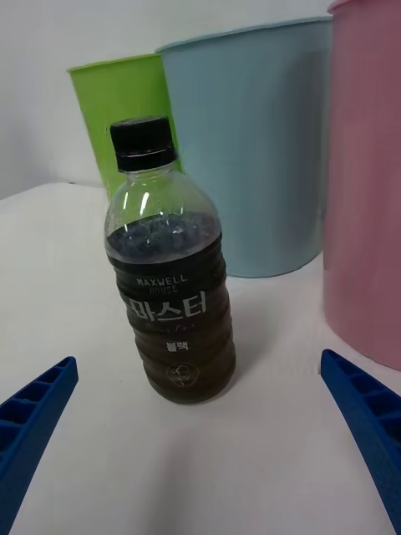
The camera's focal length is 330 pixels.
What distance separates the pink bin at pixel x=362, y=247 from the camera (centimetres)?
21.3
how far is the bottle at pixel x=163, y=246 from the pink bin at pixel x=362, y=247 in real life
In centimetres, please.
13.3
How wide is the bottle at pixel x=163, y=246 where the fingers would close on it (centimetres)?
6.0
